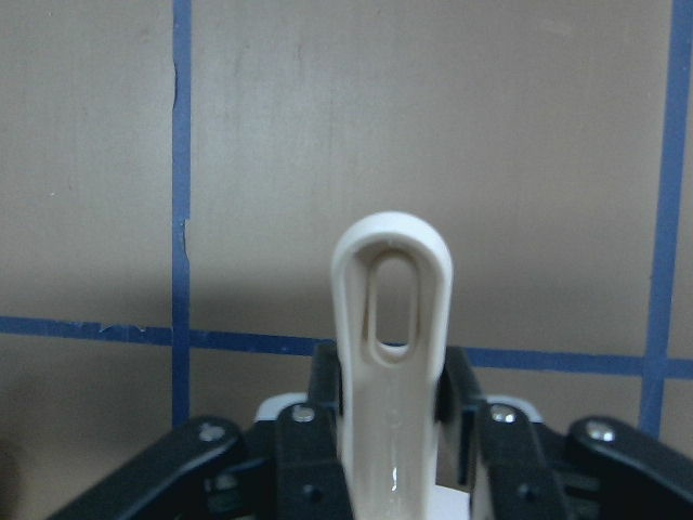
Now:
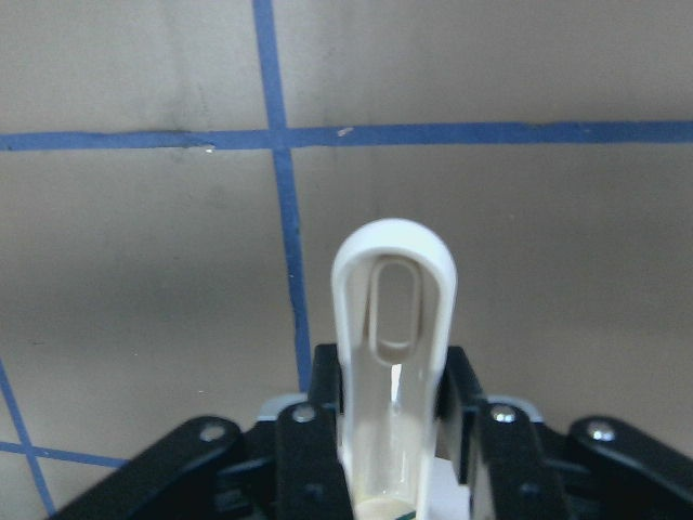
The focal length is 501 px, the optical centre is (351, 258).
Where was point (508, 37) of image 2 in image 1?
out of view
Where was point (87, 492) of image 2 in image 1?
on the gripper
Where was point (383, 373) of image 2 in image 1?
moved
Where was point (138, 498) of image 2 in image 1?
on the gripper
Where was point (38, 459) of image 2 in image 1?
out of view
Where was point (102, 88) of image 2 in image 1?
out of view
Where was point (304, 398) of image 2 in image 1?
on the gripper
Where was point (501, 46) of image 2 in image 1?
out of view
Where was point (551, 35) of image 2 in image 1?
out of view
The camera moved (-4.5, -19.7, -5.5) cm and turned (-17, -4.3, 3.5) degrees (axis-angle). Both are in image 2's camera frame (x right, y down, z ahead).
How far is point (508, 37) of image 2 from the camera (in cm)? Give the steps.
Match in image 1: out of view, so can't triangulate
Estimated depth ≈ 22.2 cm
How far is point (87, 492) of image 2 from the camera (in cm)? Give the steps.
Match in image 1: it moves with the camera, so can't triangulate
Estimated depth ≈ 8.3 cm
